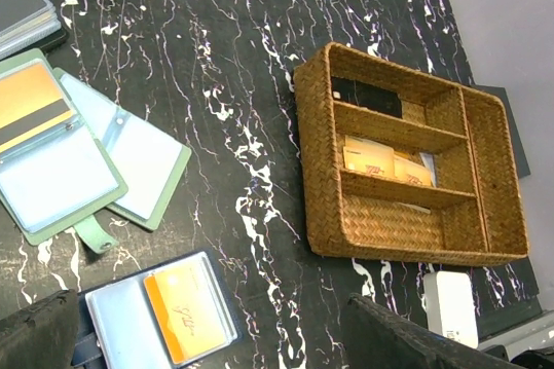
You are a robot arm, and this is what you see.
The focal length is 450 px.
### how much to nudge the hand left or right for the orange card near (179, 292)
[A] 0.03 m right
[B] 0.03 m left
[B] 0.03 m left

### Depth to the orange card near (179, 292), please.
[A] 0.19 m
[B] 0.43 m
[B] 0.43 m

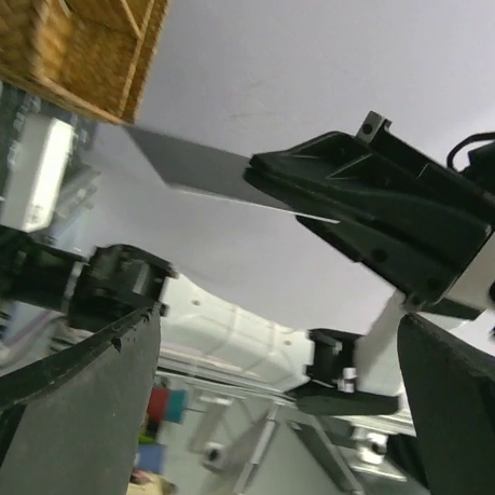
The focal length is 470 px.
### how much to nudge the hand left or right for the woven tray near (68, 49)
[A] 0.20 m left
[B] 0.20 m right
[A] 0.20 m left

### Depth to the woven tray, please.
[A] 0.87 m
[B] 0.43 m
[B] 0.43 m

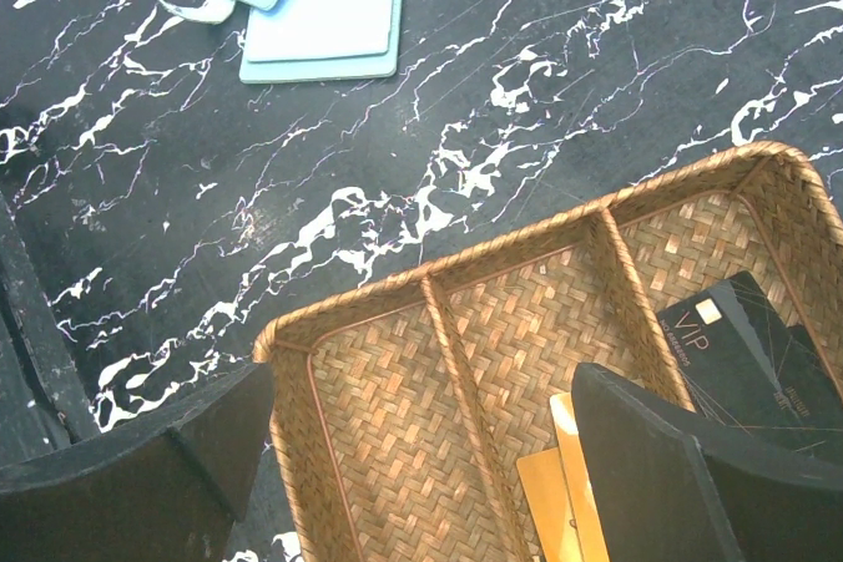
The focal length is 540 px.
### how much to nudge the hand left or right for the black card near (760, 385)
[A] 0.17 m left
[B] 0.17 m right
[B] 0.17 m right

### Depth to the gold card near (550, 504), please.
[A] 0.04 m
[B] 0.08 m
[C] 0.14 m
[D] 0.27 m
[D] 0.27 m

